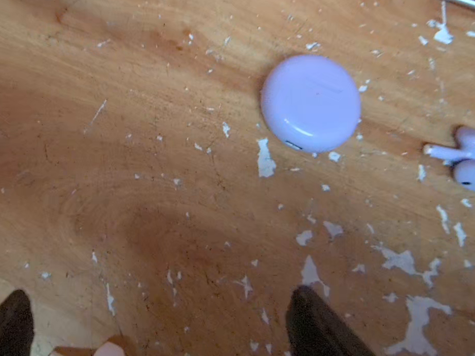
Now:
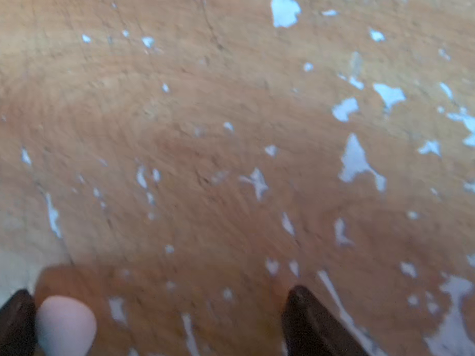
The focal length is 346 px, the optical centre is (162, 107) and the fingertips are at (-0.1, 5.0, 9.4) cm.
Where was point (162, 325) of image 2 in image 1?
out of view
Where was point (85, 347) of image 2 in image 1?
out of view
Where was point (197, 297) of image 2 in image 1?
out of view
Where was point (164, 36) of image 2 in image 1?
[187, 178]
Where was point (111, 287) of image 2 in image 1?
[147, 354]
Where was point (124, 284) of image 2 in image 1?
[155, 353]
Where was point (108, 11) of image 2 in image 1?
[152, 158]
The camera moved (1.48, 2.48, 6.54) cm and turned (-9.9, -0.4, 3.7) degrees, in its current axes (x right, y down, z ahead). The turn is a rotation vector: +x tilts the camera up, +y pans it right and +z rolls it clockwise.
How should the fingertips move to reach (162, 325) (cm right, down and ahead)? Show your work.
Same point in image 1: out of view, so can't triangulate
Depth ≈ 9.8 cm
Right of the camera ≈ 0.0 cm
Down from the camera ≈ 5.8 cm
From the fingertips = (right, down, depth) - fingertips = (0.0, 5.8, 9.8) - (-0.1, 5.0, 9.4) = (0.1, 0.8, 0.4) cm
Between the fingers? yes
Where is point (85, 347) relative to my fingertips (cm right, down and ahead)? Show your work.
Same point in image 1: out of view, so can't triangulate
Depth ≈ 9.5 cm
Right of the camera ≈ -2.1 cm
Down from the camera ≈ 6.2 cm
From the fingertips = (right, down, depth) - fingertips = (-2.1, 6.2, 9.5) - (-0.1, 5.0, 9.4) = (-2.0, 1.2, 0.1) cm
Between the fingers? maybe
